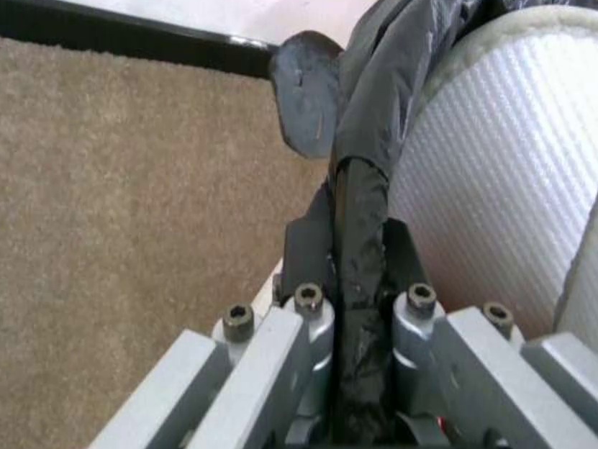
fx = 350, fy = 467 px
Quick one: depth of the black bag at pixel (426, 50), in centimeters? Digits only. Answer: 12.0
Depth ordering question: point (220, 144) in front of point (75, 154) relative to the camera? Answer: No
depth check: point (567, 178) vs point (204, 247), which is farther Answer: point (204, 247)
What depth would a depth sensor at the camera report for point (24, 260), in centimeters? Digits only. Answer: 36.8
How far does point (397, 243) lie from the point of view of this shot, in centimeters? Digits only. Answer: 10.7
need distance point (220, 144) to point (75, 154)
Measure in centimeters. Digits only. Answer: 17.4
How far are the black bag at pixel (426, 50) and point (397, 243) from each other, in centimeters? Digits only. Answer: 5.4
